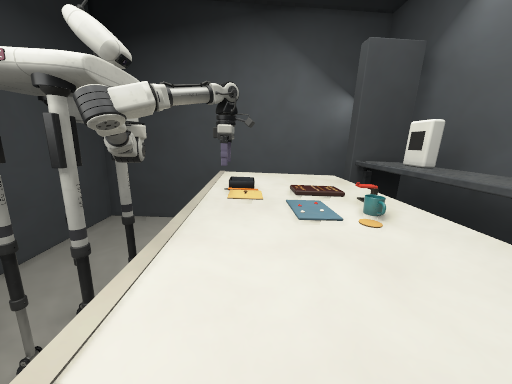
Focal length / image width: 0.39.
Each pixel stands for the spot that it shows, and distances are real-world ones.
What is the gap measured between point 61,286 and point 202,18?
267.2 cm

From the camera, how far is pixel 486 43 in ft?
4.462

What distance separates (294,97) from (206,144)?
45.38 inches

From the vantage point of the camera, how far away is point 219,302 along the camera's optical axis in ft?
1.129

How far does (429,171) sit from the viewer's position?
1176mm

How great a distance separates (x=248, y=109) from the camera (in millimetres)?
2448

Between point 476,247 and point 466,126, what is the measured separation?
136.3 cm

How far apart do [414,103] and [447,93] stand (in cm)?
20.3

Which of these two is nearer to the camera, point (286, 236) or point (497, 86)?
point (286, 236)

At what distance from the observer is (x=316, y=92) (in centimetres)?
243.1

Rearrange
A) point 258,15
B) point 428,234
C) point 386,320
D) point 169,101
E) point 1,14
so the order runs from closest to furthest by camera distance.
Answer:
point 386,320 → point 169,101 → point 428,234 → point 1,14 → point 258,15

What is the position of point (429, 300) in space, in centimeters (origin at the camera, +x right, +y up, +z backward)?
(30.1, -18.8, -37.0)

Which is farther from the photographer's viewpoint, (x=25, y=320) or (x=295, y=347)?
(x=25, y=320)

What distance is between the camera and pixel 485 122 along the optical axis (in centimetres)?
135.0

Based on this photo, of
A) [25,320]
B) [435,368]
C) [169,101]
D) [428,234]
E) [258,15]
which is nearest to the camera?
[435,368]

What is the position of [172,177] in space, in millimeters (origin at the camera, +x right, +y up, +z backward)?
(-1018, 177, -2596)

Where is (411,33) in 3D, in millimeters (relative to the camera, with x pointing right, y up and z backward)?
(1463, 1491, -2004)

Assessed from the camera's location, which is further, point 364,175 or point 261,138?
point 261,138

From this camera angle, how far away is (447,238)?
636 millimetres

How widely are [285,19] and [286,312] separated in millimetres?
2800

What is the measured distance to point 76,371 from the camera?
23.5 centimetres

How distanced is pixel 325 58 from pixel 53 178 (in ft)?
9.565

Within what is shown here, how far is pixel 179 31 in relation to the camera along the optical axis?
2.249m
